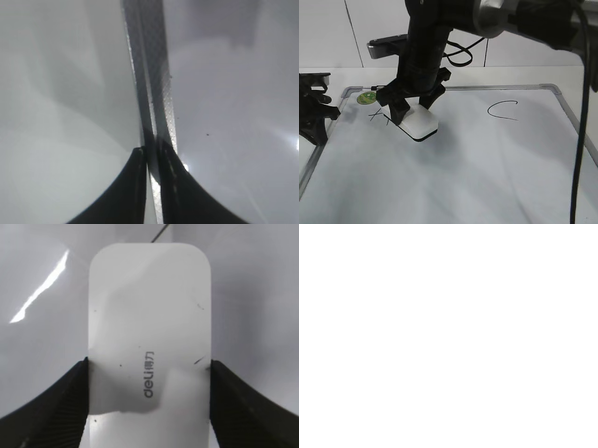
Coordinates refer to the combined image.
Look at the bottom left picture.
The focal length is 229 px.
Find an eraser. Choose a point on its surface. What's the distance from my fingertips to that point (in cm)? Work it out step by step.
Where the fingertips would meet: pixel (148, 375), depth ≈ 12.1 cm
Eraser: pixel (148, 308), depth ≈ 11.2 cm
Ahead = object depth − fingertip depth = 11.2 − 12.1 = -0.9 cm
Right of the fingertips ≈ 0.0 cm
Down from the fingertips ≈ -3.5 cm
Straight-line distance = √(ahead² + right² + down²) = √((-0.9)² + 0.0² + (-3.5)²) = 3.6 cm
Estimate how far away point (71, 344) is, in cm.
23.9
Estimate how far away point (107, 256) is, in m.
0.113
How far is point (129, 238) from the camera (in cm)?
21.4
